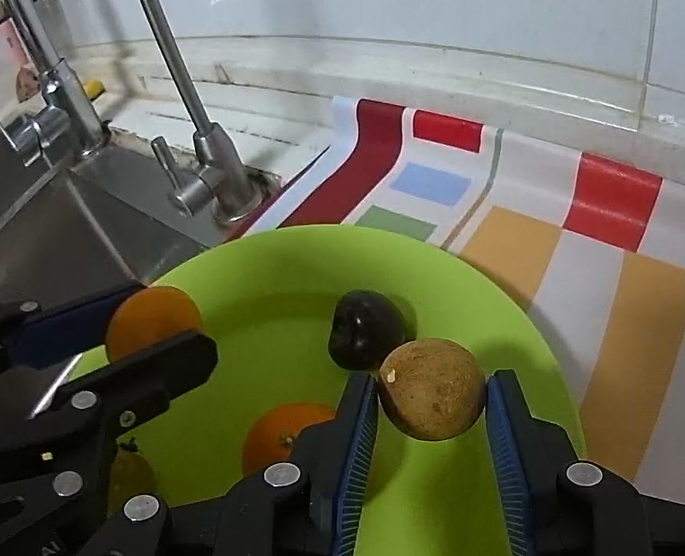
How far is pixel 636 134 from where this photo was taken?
0.598 feet

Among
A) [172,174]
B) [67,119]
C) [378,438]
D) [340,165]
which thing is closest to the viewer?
[378,438]

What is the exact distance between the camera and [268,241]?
22.5 centimetres

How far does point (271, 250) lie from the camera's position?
0.730 feet

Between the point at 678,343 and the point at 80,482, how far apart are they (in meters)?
0.204

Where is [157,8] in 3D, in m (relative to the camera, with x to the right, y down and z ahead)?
(-0.102, -0.135, 0.205)

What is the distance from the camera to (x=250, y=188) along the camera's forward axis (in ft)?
0.987

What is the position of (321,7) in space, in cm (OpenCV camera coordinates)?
(-1.9, -16.7, 26.4)

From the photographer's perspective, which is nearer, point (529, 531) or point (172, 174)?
point (529, 531)

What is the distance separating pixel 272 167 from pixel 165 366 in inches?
8.00

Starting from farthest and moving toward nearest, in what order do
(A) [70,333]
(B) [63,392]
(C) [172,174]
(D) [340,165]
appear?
(D) [340,165], (C) [172,174], (A) [70,333], (B) [63,392]

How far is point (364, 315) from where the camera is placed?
0.556 feet

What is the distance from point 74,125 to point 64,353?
382 mm

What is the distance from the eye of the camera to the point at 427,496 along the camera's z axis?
0.480 feet

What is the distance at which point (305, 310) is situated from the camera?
210 mm

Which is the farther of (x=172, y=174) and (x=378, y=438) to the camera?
(x=172, y=174)

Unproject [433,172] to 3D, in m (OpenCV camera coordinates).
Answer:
(0.050, -0.059, 0.258)

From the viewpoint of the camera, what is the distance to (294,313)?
211mm

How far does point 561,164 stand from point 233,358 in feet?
0.592

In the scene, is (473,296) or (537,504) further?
(473,296)

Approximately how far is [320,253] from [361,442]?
0.128m

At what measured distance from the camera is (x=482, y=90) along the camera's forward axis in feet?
0.741

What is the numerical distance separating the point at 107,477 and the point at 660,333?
0.645ft
